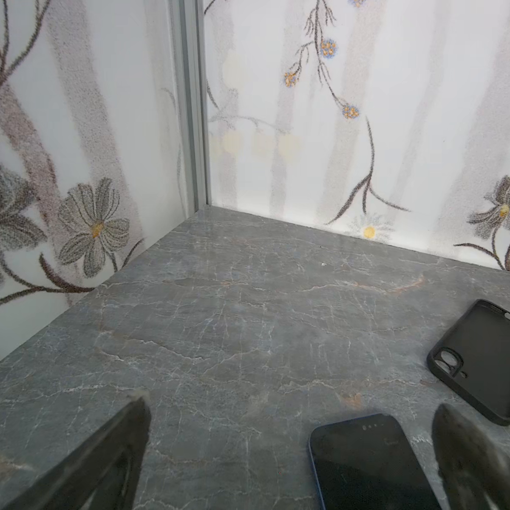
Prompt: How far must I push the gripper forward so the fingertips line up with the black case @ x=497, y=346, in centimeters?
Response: 16 cm

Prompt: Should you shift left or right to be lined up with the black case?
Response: right

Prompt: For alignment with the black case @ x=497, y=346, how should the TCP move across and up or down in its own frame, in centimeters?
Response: 22 cm right; 12 cm down

